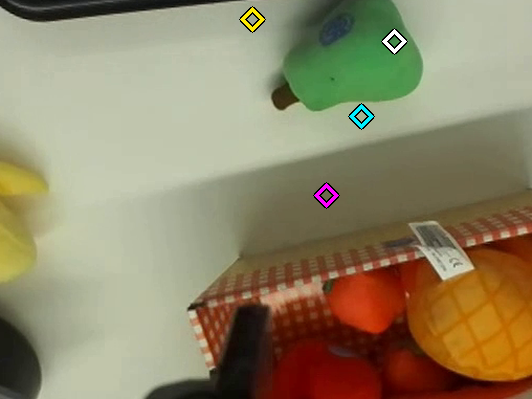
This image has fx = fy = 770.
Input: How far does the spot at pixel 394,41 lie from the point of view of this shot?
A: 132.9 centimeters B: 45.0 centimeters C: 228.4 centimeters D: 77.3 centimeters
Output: B
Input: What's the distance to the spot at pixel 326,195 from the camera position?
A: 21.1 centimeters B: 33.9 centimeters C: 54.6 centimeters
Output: C
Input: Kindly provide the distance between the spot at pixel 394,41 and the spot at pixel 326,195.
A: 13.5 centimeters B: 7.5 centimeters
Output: A
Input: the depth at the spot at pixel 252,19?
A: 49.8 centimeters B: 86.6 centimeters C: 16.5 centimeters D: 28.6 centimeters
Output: A
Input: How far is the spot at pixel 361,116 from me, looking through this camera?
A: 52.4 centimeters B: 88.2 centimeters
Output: A
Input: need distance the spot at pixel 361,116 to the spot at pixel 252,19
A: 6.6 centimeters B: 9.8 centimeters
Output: B
